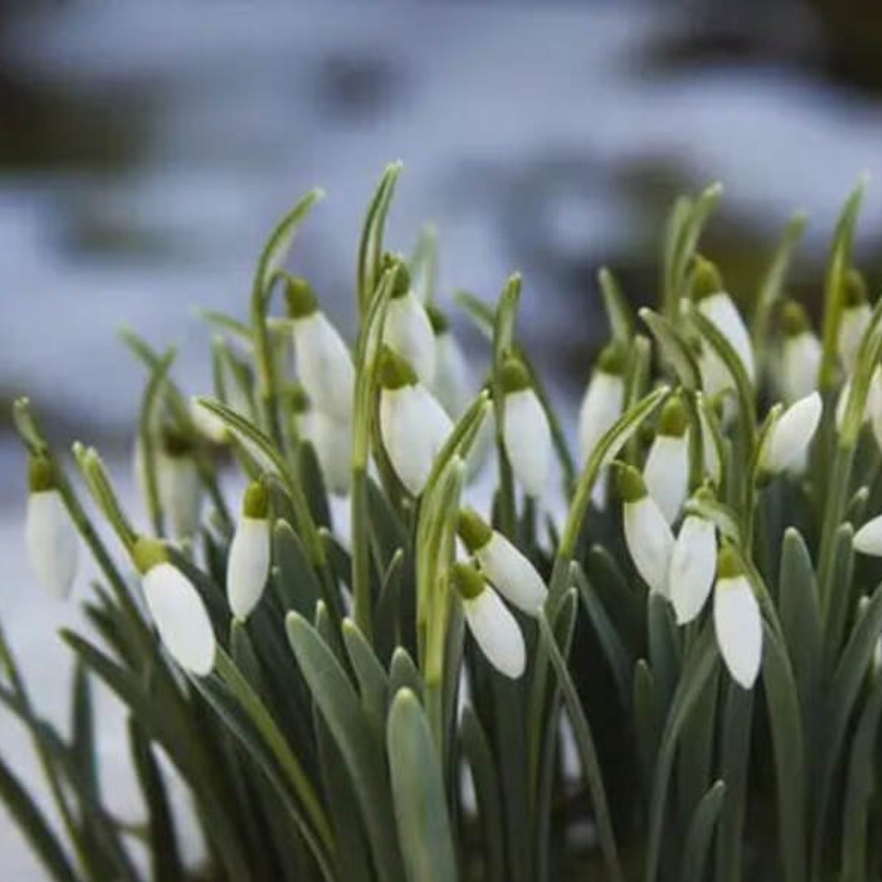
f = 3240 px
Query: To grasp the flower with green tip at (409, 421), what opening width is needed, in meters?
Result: Maybe 0.011 meters.
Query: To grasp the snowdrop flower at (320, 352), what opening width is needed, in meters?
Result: Maybe 0.010 meters.
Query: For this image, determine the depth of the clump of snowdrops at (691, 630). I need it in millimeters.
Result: Its depth is about 546 millimeters.
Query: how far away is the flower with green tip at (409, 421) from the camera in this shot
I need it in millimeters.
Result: Depth: 542 millimeters.
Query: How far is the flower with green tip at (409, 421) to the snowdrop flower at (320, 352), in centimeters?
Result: Approximately 3.1 centimeters.
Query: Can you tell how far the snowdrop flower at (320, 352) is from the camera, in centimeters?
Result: It's about 56.3 centimeters away.
